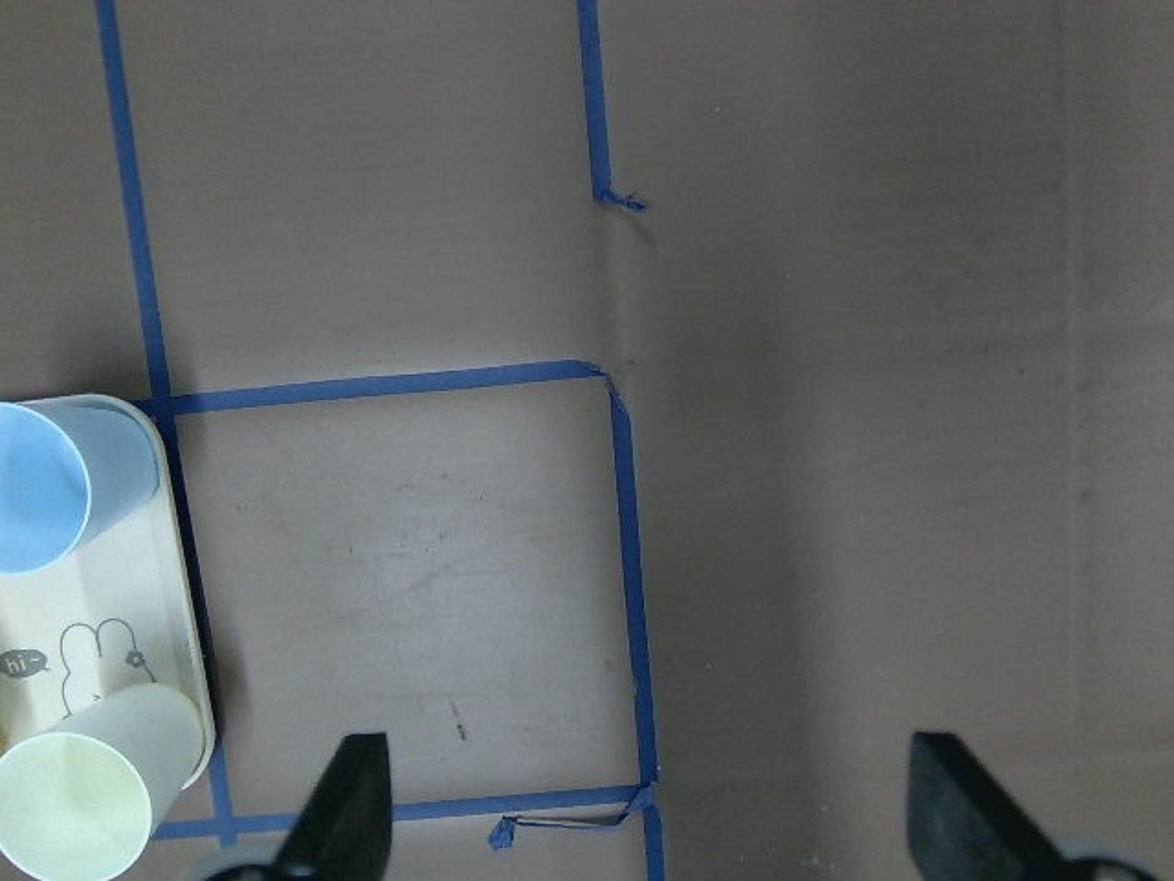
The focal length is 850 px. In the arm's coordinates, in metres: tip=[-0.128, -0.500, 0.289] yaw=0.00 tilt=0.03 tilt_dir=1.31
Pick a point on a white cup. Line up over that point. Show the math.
White cup: pixel (92, 784)
Spot straight below the gripper: (614, 507)
Offset right in the picture ~ -0.283 m
Offset up in the picture ~ -0.141 m
Picture right, in the arm's axes = (cos(yaw), sin(yaw)) = (cos(0.00), sin(0.00)) = (1.000, 0.000)
Picture up, in the arm's axes = (-sin(yaw), cos(yaw)) = (0.000, 1.000)
Move = offset right * picture right + offset up * picture up = -0.283 * (1.000, 0.000) + (-0.141) * (0.000, 1.000) = (-0.283, -0.141) m
New position = tip + move = (-0.128, -0.500) + (-0.283, -0.141) = (-0.411, -0.641) m
Length of the move = sqrt((-0.283)**2 + (-0.141)**2) = 0.316 m
Lined up to begin with (within 0.02 m)? 0.316 >= 0.02, so no
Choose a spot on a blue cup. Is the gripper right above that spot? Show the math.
Blue cup: pixel (66, 487)
Spot straight below the gripper: (614, 507)
Offset right in the picture ~ -0.290 m
Offset up in the picture ~ 0.018 m
Picture right, in the arm's axes = (cos(yaw), sin(yaw)) = (cos(0.00), sin(0.00)) = (1.000, 0.000)
Picture up, in the arm's axes = (-sin(yaw), cos(yaw)) = (0.000, 1.000)
Move = offset right * picture right + offset up * picture up = -0.290 * (1.000, 0.000) + 0.018 * (0.000, 1.000) = (-0.290, 0.018) m
New position = tip + move = (-0.128, -0.500) + (-0.290, 0.018) = (-0.418, -0.482) m
Length of the move = sqrt((-0.290)**2 + 0.018**2) = 0.291 m
Lined up (within 0.02 m)? 0.291 >= 0.02, so no
